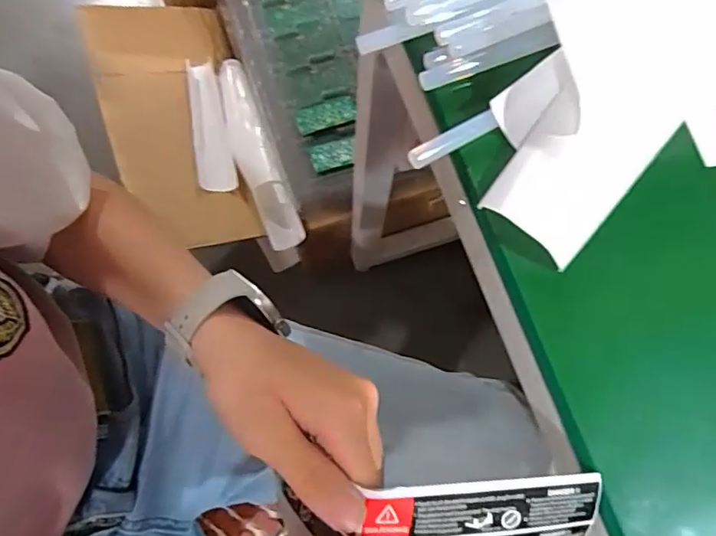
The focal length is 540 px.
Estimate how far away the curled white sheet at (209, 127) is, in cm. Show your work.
Edge pixels: (201, 64), (221, 192)
True size ~ 21.7 cm
Size in pixels = sqrt((221 - 201)**2 + (192 - 64)**2) = 130 px
Distance = focal length * true size / size in pixels = 540 * 21.7 / 130 = 90.1 cm
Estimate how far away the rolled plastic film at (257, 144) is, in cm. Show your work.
Edge pixels: (220, 67), (291, 248)
True size ~ 31.7 cm
Size in pixels = sqrt((291 - 220)**2 + (248 - 67)**2) = 194 px
Distance = focal length * true size / size in pixels = 540 * 31.7 / 194 = 88.2 cm
